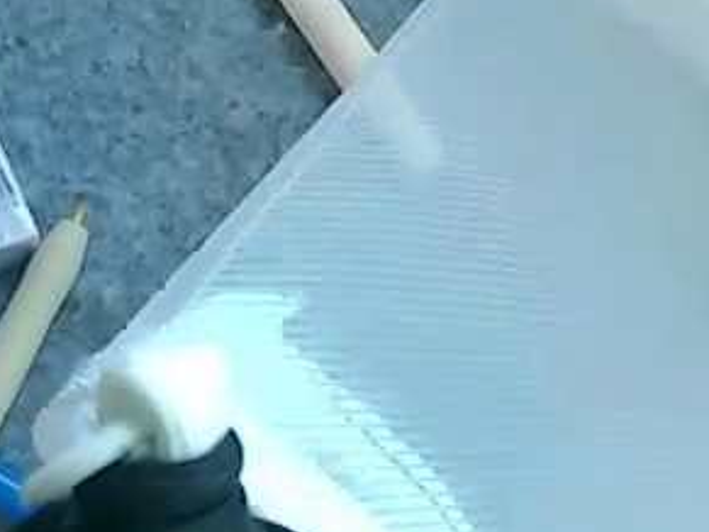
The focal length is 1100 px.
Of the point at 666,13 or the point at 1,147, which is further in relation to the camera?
the point at 666,13

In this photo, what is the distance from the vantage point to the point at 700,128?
0.286 meters

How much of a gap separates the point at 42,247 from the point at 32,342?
0.88 inches

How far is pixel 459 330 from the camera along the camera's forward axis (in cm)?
24.8

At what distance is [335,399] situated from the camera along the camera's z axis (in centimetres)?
23.6

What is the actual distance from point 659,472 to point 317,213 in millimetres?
95

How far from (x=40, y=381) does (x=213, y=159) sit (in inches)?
2.71

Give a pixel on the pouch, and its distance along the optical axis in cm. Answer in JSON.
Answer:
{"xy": [571, 284], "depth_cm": 25.9}

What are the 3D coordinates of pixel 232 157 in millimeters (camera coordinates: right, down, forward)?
(-30, -27, 270)

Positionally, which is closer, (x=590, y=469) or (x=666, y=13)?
(x=590, y=469)

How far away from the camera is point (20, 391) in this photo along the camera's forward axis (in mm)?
240

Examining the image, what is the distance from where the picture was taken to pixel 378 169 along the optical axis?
26.0 centimetres

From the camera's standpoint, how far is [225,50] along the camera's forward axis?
27.9cm

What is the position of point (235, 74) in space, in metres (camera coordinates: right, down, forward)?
(-0.030, -0.048, 0.277)

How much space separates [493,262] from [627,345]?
1.41 inches

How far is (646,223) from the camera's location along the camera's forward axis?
0.270 metres

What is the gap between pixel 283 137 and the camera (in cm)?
27.5
